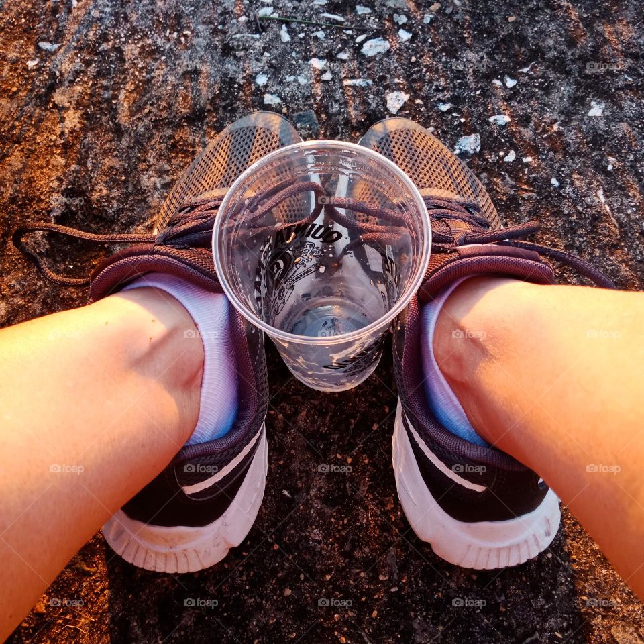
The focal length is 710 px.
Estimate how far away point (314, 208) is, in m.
0.354
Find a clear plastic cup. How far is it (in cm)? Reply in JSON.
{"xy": [323, 255], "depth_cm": 37.7}
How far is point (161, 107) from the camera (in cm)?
47.2
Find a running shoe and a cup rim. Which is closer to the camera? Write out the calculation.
Running shoe: pixel (235, 457), depth ~ 35.6 cm
Cup rim: pixel (343, 336), depth ~ 29.0 cm
Comparison: 29.0 < 35.6
Closer: cup rim
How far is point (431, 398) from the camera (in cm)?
35.4
